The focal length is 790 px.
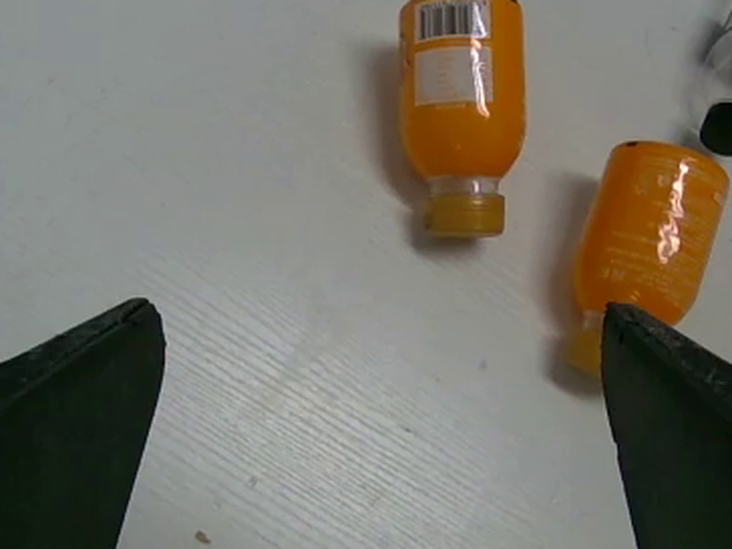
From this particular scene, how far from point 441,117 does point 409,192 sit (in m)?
0.052

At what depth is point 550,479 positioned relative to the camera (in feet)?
1.268

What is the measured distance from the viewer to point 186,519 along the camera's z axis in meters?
0.339

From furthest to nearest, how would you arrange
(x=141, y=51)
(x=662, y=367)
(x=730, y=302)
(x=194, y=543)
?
(x=730, y=302)
(x=141, y=51)
(x=194, y=543)
(x=662, y=367)

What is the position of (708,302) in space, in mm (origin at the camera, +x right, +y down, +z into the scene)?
(196, 16, 442)

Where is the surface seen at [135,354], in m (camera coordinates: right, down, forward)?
(-0.039, 0.014, 0.139)

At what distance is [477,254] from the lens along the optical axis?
413mm

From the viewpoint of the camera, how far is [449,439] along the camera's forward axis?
37.9cm

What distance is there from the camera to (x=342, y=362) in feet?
1.237

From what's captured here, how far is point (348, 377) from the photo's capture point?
1.232 ft

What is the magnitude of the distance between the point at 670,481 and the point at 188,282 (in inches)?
11.43

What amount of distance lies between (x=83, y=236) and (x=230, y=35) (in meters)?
0.132

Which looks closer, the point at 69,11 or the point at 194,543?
the point at 194,543

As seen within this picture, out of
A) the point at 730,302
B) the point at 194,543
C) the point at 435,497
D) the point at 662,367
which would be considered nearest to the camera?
the point at 662,367

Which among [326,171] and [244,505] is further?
[326,171]

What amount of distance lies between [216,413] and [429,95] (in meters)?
0.176

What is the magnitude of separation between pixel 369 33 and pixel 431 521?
0.259 m

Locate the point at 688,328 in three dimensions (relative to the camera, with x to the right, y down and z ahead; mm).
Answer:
(180, 30, 433)

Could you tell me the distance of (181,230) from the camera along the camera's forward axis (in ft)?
1.233

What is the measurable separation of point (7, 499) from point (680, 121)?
0.464 meters

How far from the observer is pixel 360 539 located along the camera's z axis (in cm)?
35.5

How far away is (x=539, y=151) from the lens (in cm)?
44.2
